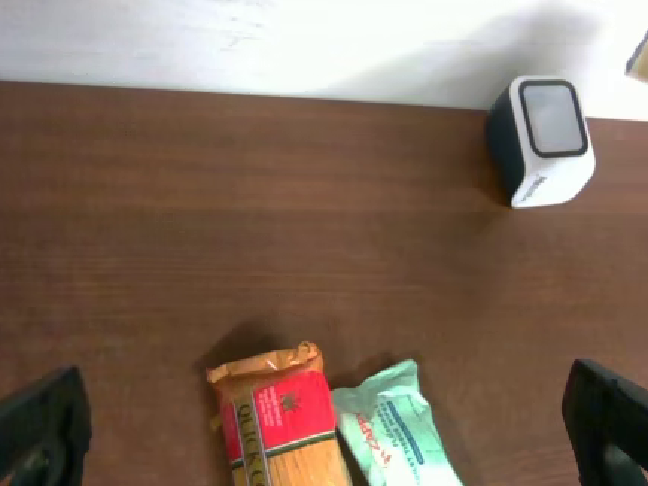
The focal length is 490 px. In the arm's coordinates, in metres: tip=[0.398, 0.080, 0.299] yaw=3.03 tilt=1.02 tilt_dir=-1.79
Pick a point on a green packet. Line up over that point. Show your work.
Green packet: at (382, 410)
Where the gripper would land: (252, 483)
Error right in the picture ≈ 0.092 m
Error up in the picture ≈ 0.049 m
Picture right, in the arm's axes = (cos(yaw), sin(yaw)) = (cos(3.03), sin(3.03)) = (-0.994, 0.111)
Picture up, in the arm's axes = (-sin(yaw), cos(yaw)) = (-0.111, -0.994)
Move = error right × picture right + error up × picture up = 0.092 × (-0.994, 0.111) + 0.049 × (-0.111, -0.994) = (-0.097, -0.038) m
Goal = tip + move = (0.398, 0.080) + (-0.097, -0.038) = (0.301, 0.042) m
Distance to move = √((-0.097)² + (-0.038)²) = 0.104 m
Lined up before the move (within 0.02 m)? 0.104 ≥ 0.02, so no
